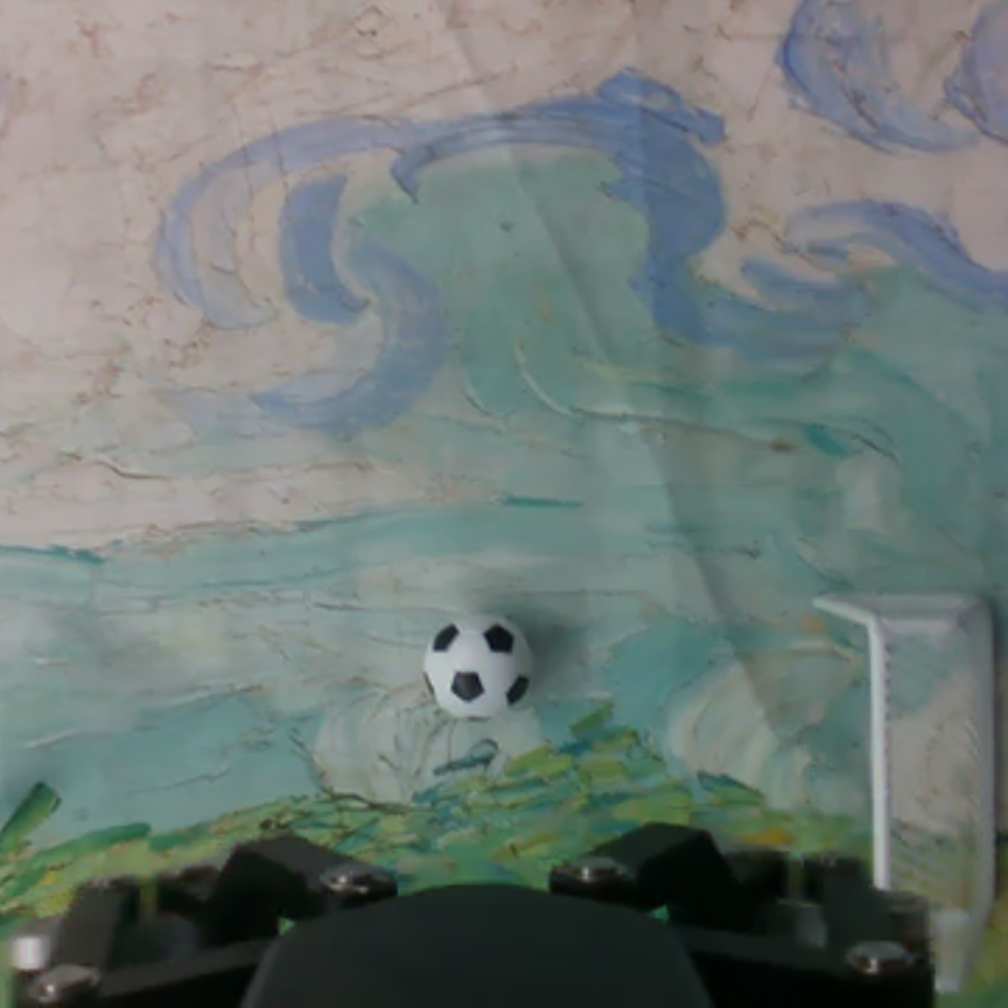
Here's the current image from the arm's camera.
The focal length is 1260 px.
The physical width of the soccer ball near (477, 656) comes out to 1.3 inches.
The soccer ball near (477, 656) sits 15.2 inches from the camera.
